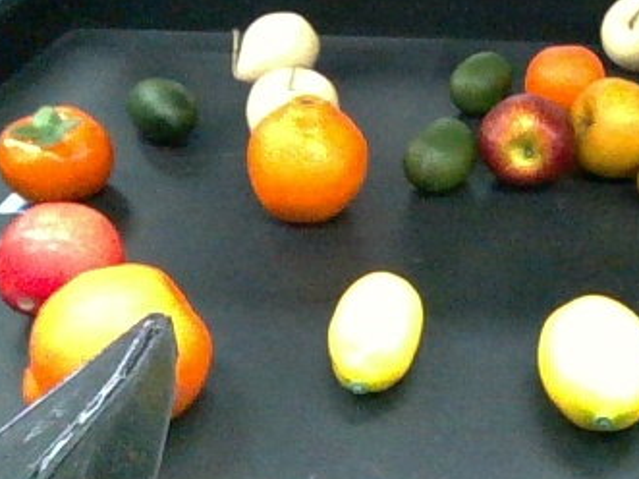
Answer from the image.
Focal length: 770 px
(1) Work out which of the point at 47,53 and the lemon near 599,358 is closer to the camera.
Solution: Depth-wise, of the point at 47,53 and the lemon near 599,358, the nearer is the lemon near 599,358.
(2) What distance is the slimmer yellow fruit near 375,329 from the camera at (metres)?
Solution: The camera sees the slimmer yellow fruit near 375,329 at a depth of 0.485 m.
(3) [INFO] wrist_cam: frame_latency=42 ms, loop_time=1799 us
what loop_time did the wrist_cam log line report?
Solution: 1799 us
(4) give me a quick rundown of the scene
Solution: Assorted fruit is spread over a dark surface, including yellow lemon-like ones in front, orange citrus, red fruit and small dark green ones. Some pale round fruit sits toward the back. A pointed gripper finger pokes in at the lower left, in front of a large orange fruit.
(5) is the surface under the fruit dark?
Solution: Yes, it's dark.
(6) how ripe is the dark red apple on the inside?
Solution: Can't tell from a photo, since it only shows the skin.
